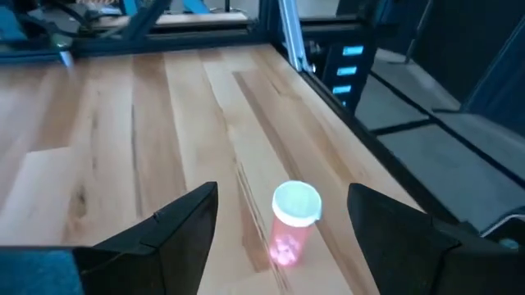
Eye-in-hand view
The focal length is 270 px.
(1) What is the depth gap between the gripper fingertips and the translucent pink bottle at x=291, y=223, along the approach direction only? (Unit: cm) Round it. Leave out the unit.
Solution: 2
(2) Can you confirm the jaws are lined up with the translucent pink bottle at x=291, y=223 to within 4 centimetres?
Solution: Yes.
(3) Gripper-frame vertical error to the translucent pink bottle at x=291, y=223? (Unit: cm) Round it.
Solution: 3 down
